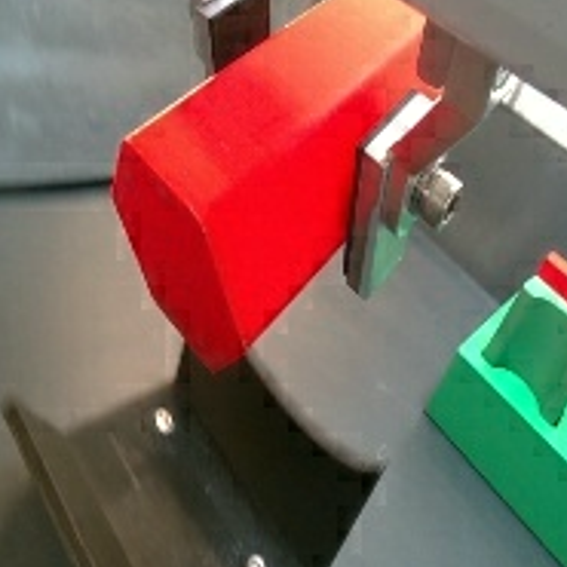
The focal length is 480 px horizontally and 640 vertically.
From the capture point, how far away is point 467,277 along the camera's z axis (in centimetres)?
58.4

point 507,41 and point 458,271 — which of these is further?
point 458,271

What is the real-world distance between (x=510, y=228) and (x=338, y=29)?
0.506m

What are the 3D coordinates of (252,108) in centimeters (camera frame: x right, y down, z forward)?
(-0.7, -2.8, 10.4)

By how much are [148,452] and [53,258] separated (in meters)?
0.136

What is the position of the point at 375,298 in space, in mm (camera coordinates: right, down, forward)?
(88, 11, 458)

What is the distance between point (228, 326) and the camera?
107mm

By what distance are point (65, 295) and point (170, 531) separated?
14.2 centimetres

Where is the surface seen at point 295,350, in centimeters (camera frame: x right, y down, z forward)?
(0.9, 3.8, 35.9)

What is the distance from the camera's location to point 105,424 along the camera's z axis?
0.246 meters

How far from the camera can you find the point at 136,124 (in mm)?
420

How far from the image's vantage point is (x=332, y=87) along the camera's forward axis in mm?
109

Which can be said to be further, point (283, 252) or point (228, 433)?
point (228, 433)

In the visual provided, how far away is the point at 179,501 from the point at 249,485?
0.038 m

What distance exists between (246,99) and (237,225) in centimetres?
2.3

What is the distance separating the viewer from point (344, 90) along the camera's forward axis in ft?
0.357

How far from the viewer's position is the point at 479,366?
1.141 ft

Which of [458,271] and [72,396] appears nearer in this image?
[72,396]

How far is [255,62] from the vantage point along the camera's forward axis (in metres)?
0.113

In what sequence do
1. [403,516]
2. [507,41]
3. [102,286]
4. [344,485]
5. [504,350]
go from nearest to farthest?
[507,41] < [344,485] < [403,516] < [102,286] < [504,350]

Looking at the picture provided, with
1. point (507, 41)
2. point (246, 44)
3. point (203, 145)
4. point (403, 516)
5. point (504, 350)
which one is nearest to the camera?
point (507, 41)

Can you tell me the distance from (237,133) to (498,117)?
55.3cm

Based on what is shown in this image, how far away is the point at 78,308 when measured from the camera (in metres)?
0.298
